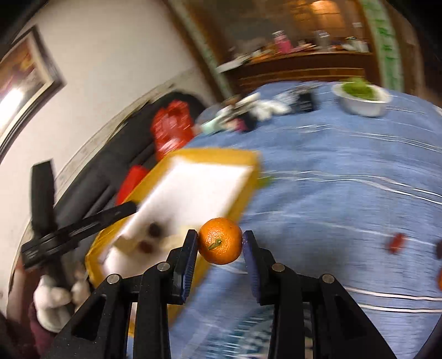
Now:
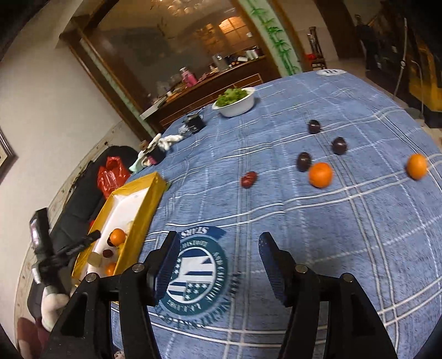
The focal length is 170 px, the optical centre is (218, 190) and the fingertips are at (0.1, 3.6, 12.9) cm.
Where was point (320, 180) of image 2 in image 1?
out of view
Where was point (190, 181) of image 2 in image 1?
[314, 197]
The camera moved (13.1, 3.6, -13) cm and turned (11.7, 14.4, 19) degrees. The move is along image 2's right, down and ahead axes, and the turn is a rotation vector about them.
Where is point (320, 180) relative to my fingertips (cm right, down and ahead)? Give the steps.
Match in image 1: out of view, so can't triangulate
Depth by eye ≈ 18.2 cm
Right of the camera ≈ 12.6 cm
Down from the camera ≈ -1.3 cm
From the fingertips = (right, down, depth) − fingertips = (12.6, -1.3, 18.2) − (0.1, 3.6, 12.9) = (12.5, -4.9, 5.3) cm
Would the fingertips close on that exact spot? no
